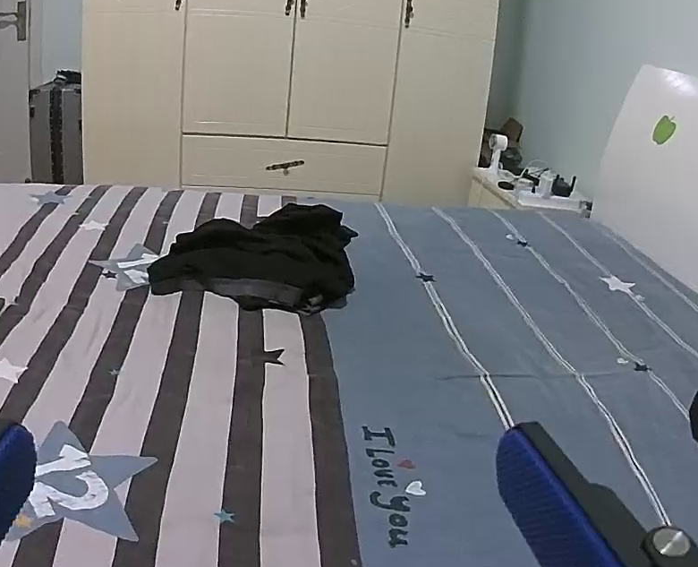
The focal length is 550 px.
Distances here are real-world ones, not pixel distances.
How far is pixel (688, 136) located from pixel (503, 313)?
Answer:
0.83 metres
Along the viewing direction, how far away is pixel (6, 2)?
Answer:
1.90 metres
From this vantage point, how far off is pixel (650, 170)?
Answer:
1.41 metres
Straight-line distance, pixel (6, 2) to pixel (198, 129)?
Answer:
1.21 metres
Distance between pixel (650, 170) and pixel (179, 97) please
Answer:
1.56 metres
